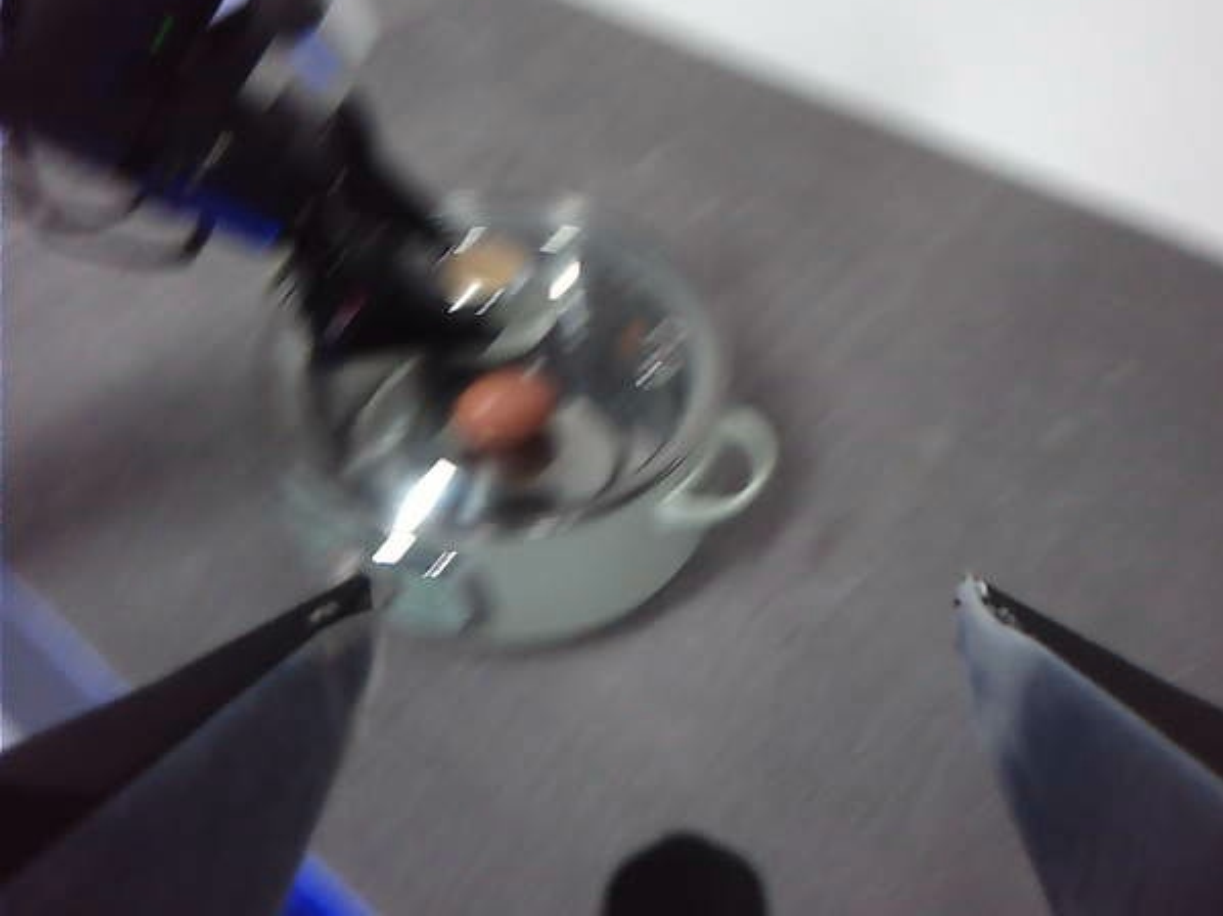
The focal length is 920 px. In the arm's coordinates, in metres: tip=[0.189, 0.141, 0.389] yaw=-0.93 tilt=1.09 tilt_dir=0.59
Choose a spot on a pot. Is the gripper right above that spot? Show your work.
Pot: pixel (555, 571)
Spot straight below the gripper: below the image
Error right in the image ≈ -0.027 m
Error up in the image ≈ 0.170 m
Image right, in the arm's axes = (cos(yaw), sin(yaw)) = (cos(-0.93), sin(-0.93)) = (0.598, -0.802)
Image up, in the arm's axes = (-sin(yaw), cos(yaw)) = (0.802, 0.598)
Move = error right × image right + error up × image up = -0.027 × (0.598, -0.802) + 0.170 × (0.802, 0.598) = (0.120, 0.123) m
Goal = tip + move = (0.189, 0.141) + (0.120, 0.123) = (0.309, 0.264) m
Length of the move = √(0.120² + 0.123²) = 0.172 m
Lined up (within 0.02 m)? 0.172 ≥ 0.02, so no
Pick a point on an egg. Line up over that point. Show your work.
Egg: pixel (502, 411)
Spot straight below the gripper: below the image
Error right in the image ≈ -0.067 m
Error up in the image ≈ 0.281 m
Image right, in the arm's axes = (cos(yaw), sin(yaw)) = (cos(-0.93), sin(-0.93)) = (0.598, -0.802)
Image up, in the arm's axes = (-sin(yaw), cos(yaw)) = (0.802, 0.598)
Move = error right × image right + error up × image up = -0.067 × (0.598, -0.802) + 0.281 × (0.802, 0.598) = (0.185, 0.222) m
Goal = tip + move = (0.189, 0.141) + (0.185, 0.222) = (0.374, 0.363) m
Length of the move = √(0.185² + 0.222²) = 0.289 m
Lined up to begin with (within 0.02 m)? 0.289 ≥ 0.02, so no
